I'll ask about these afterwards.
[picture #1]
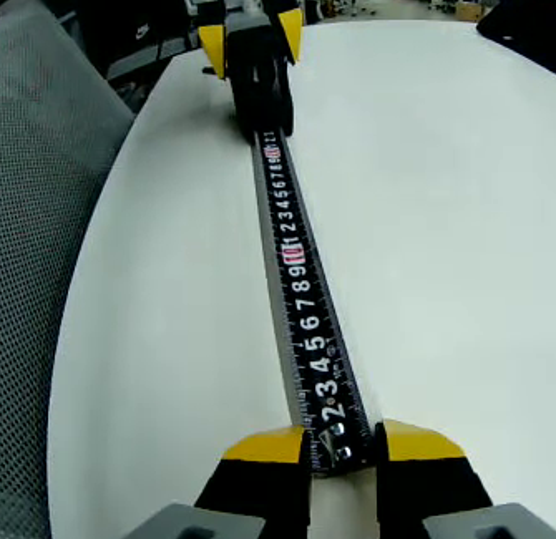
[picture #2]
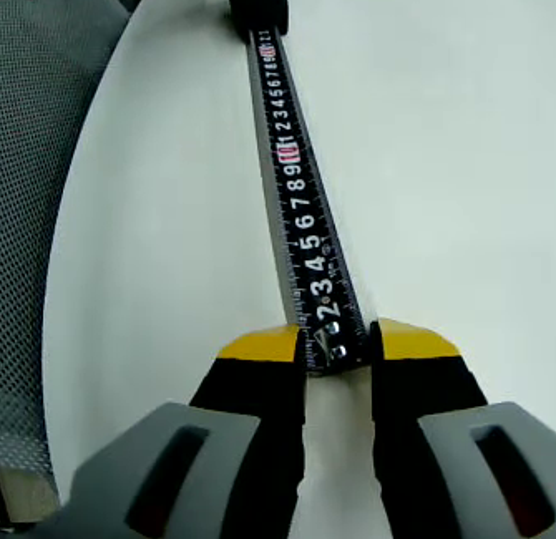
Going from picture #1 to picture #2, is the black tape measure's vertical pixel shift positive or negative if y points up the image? positive
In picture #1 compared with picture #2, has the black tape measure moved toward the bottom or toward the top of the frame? toward the bottom
